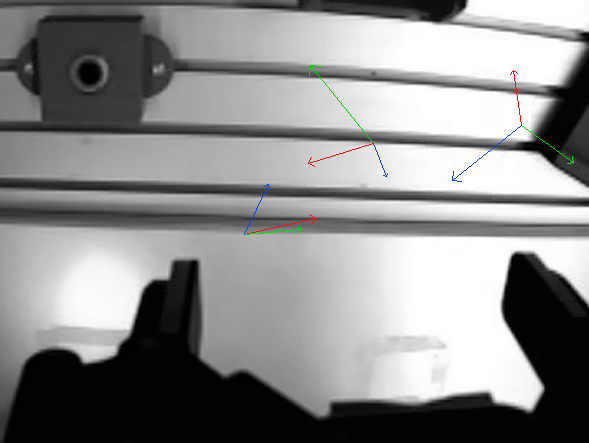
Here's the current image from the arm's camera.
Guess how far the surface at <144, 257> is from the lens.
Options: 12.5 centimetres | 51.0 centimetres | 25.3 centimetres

51.0 centimetres

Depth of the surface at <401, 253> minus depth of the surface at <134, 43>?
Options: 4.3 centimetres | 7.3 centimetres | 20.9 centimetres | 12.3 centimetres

12.3 centimetres

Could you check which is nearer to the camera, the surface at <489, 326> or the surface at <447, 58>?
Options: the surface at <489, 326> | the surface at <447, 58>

the surface at <447, 58>

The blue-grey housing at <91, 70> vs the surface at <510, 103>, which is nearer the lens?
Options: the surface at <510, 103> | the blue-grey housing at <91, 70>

the blue-grey housing at <91, 70>

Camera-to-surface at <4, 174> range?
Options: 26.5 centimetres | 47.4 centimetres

47.4 centimetres

